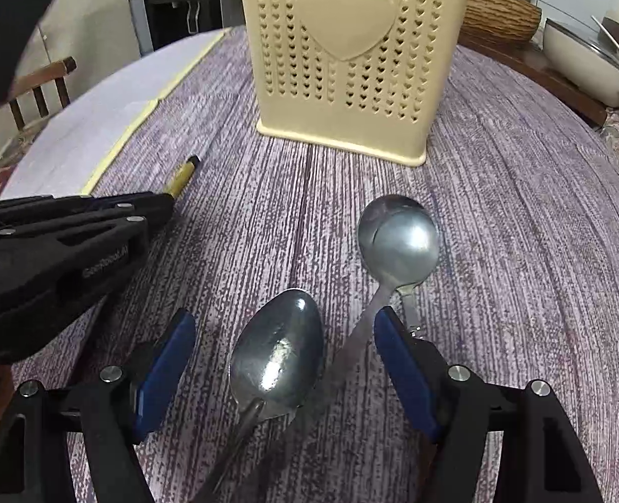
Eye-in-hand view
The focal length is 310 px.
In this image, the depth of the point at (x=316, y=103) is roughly 19.2 cm.
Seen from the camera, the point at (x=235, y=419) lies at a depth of 11.1 cm.
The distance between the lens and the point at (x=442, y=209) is 18.3 cm.
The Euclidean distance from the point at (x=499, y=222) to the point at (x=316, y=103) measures 14.9 cm.
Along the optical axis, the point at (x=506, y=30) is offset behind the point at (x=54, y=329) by 40.8 cm.
